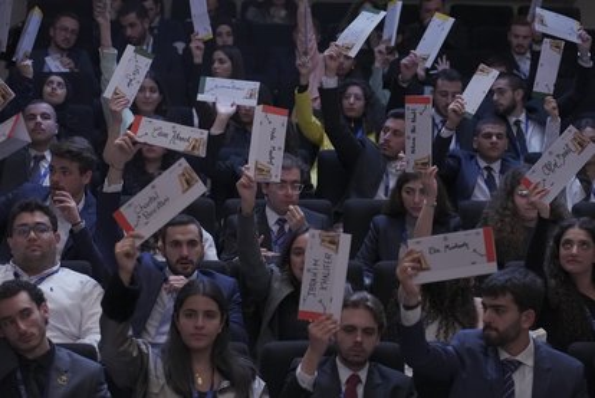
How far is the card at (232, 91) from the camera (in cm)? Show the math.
Edges: (198, 88), (258, 94)
Physical size ≈ 29.2 cm
Apparent size = √((258 - 198)² + (94 - 88)²) = 60 px
Focal length ≈ 1850 px
Distance = focal length × physical size / apparent size = 1850 × 29.2 / 60 = 900.3 cm
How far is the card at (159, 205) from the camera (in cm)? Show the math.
Edges: (123, 232), (196, 173)
Physical size ≈ 30.9 cm
Apparent size = √((196 - 123)² + (232 - 173)²) = 94 px
Distance = focal length × physical size / apparent size = 1850 × 30.9 / 94 = 608.1 cm
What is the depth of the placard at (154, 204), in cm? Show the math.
Edges: (123, 231), (196, 173)
Physical size ≈ 30.7 cm
Apparent size = √((196 - 123)² + (231 - 173)²) = 93 px
Distance = focal length × physical size / apparent size = 1850 × 30.7 / 93 = 610.7 cm
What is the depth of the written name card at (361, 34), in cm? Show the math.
Edges: (382, 10), (348, 56)
Physical size ≈ 27.6 cm
Apparent size = √((382 - 348)² + (56 - 10)²) = 57 px
Distance = focal length × physical size / apparent size = 1850 × 27.6 / 57 = 895.8 cm
